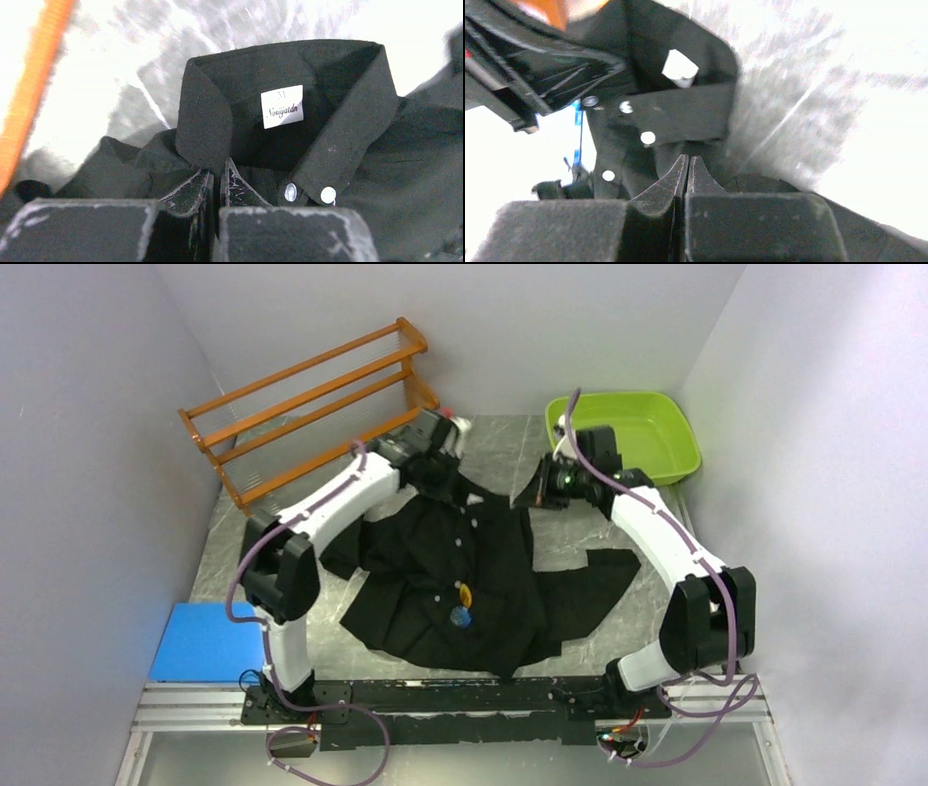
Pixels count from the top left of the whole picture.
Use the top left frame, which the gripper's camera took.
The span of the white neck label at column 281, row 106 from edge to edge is 31 millimeters.
